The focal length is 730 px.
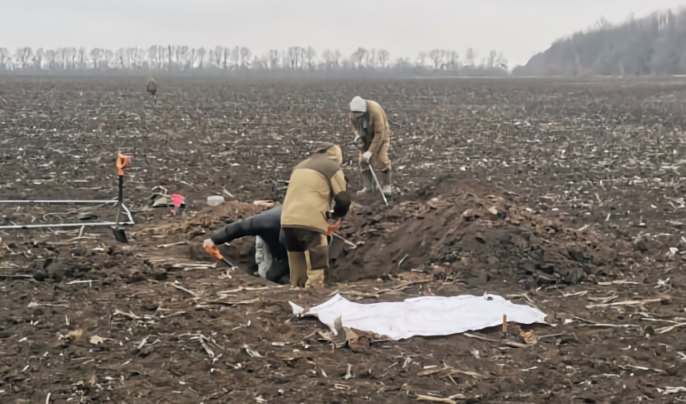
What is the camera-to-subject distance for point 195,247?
8472mm

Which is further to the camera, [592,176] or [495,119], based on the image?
[495,119]

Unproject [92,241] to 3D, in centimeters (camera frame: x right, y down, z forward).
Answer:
(-288, 45, 847)

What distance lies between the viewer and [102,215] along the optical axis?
10230mm

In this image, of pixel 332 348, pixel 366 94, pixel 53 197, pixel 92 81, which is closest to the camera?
pixel 332 348

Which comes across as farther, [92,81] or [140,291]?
[92,81]

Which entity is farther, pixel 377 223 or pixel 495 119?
pixel 495 119

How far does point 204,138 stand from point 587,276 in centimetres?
1416

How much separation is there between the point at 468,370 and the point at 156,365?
225 centimetres

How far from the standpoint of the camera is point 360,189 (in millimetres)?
12865

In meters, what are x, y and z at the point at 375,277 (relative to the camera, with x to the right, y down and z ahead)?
(0.36, 0.84, 8.22)

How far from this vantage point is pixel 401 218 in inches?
376

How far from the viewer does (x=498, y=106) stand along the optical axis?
33.7 metres

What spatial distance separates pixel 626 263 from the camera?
794 cm

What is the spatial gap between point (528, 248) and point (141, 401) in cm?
439

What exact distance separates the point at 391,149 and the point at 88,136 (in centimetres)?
816

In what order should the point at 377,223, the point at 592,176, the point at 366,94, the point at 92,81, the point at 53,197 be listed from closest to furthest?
the point at 377,223
the point at 53,197
the point at 592,176
the point at 366,94
the point at 92,81

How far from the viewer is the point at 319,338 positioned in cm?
576

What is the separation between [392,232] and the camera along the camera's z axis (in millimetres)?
9105

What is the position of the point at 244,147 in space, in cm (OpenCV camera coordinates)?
(-247, -137, 1835)

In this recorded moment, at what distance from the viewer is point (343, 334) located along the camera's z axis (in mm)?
5786

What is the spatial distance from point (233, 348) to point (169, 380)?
612mm

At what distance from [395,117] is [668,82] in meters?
36.5
